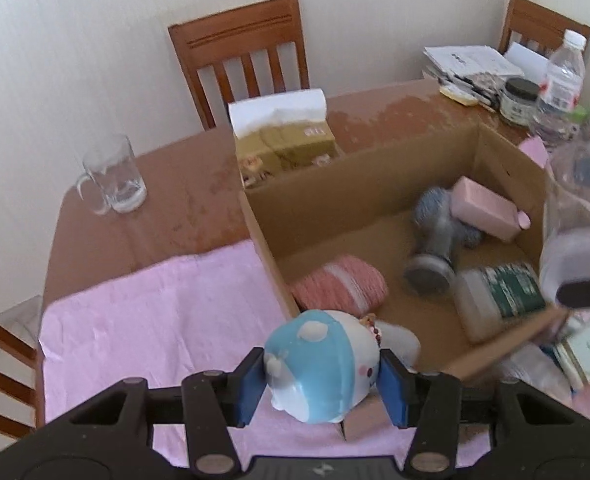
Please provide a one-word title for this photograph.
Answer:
Tabletop
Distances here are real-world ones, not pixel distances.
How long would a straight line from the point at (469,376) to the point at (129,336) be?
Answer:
33.3 cm.
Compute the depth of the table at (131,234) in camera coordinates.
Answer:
47.6 cm.
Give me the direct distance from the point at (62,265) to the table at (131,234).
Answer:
12.1 cm.
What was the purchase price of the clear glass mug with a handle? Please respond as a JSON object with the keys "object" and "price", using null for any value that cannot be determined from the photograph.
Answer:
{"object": "clear glass mug with a handle", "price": null}
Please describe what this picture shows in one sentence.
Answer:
A black gripper with blue pads holds a light blue and white rounded object beside an open cardboard box of assorted items on a brown table partly covered by a pink cloth.
